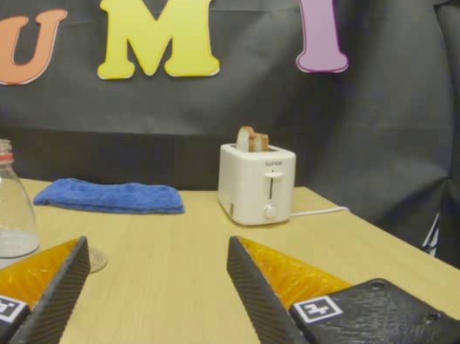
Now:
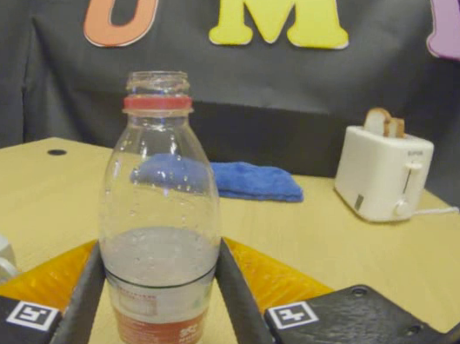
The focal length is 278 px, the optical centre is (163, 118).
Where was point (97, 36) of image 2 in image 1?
[2, 74]
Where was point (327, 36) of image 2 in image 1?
[200, 65]
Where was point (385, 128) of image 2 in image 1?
[250, 143]
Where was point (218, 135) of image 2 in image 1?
[112, 161]
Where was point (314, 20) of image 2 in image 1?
[188, 51]
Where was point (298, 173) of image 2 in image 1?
[185, 188]
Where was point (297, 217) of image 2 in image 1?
[177, 226]
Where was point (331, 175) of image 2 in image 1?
[215, 187]
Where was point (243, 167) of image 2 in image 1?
[132, 187]
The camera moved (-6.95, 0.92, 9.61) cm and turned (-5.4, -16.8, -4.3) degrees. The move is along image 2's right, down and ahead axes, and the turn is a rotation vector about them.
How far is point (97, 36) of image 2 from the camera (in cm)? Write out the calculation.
Same point in image 1: (2, 74)
Lens distortion: too large to triangulate
Estimated depth ≈ 85.0 cm
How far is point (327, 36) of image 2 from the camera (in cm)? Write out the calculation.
Same point in image 1: (200, 65)
Lens distortion: too large to triangulate
Estimated depth ≈ 53.9 cm
